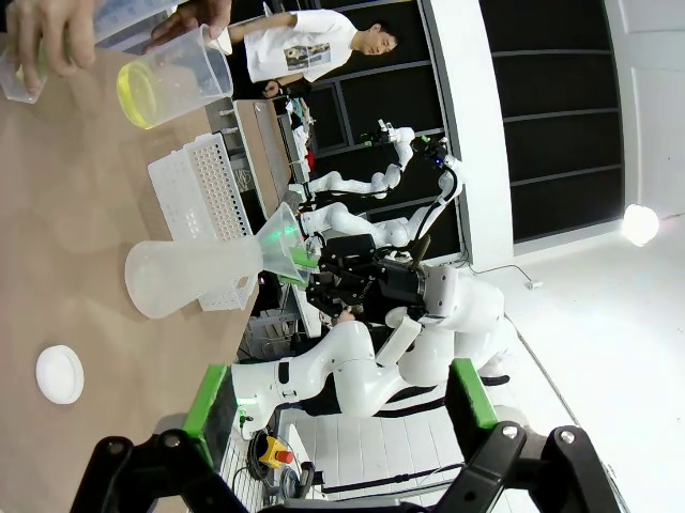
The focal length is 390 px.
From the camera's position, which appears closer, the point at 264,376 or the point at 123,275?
the point at 123,275

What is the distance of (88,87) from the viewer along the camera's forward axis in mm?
383

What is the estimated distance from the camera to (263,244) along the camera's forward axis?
44.9cm

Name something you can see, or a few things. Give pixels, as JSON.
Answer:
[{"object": "solutions", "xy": [140, 94]}]

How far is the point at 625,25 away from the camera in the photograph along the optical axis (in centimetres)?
344.6

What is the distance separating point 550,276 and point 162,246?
4.954m

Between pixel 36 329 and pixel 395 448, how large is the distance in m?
3.100

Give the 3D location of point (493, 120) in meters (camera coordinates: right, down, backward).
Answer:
(1.834, -1.717, -4.182)

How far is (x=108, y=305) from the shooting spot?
0.380 metres

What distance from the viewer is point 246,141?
1680 millimetres

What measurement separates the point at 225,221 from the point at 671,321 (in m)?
4.498

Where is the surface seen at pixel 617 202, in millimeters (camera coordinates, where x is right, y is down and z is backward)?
(4295, -947, -4902)

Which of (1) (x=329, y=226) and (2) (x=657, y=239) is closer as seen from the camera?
(1) (x=329, y=226)

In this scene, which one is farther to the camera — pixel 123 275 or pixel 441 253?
pixel 441 253

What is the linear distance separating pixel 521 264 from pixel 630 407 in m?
2.765

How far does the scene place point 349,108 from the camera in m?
4.297

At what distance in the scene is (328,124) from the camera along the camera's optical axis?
14.393 ft

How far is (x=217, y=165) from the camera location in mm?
553
